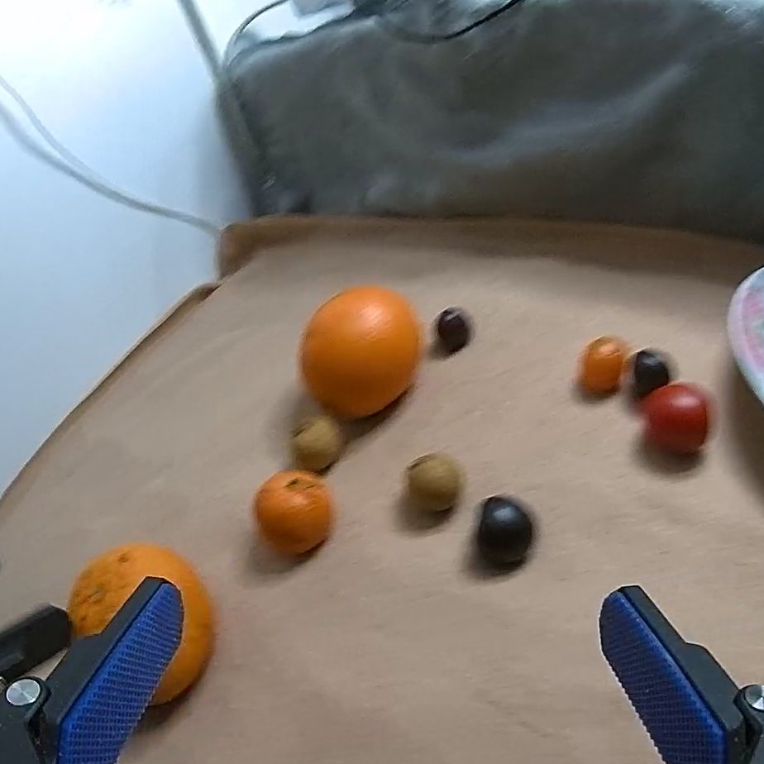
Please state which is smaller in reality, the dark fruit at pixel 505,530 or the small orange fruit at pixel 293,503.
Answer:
dark fruit
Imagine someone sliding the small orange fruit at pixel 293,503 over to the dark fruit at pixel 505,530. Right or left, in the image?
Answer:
right
